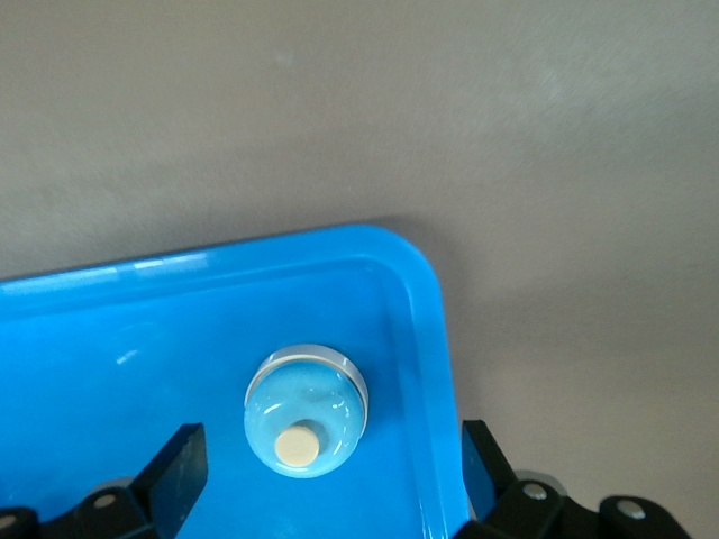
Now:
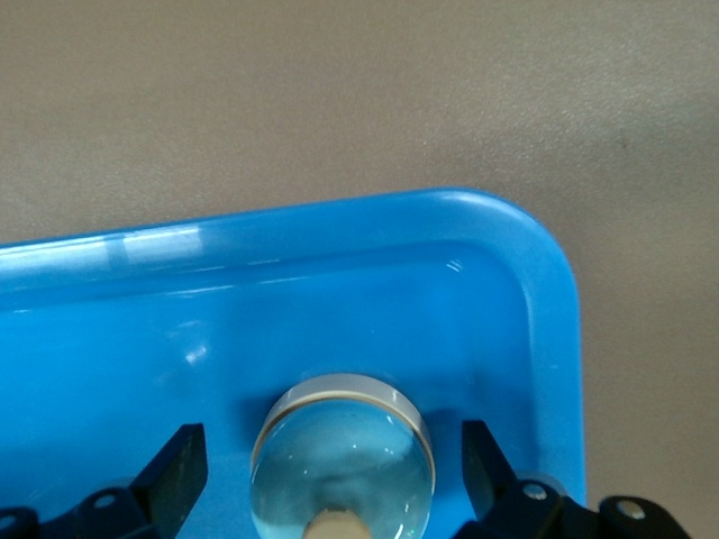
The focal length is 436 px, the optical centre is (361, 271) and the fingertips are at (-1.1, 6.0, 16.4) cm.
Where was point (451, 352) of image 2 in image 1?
[370, 325]
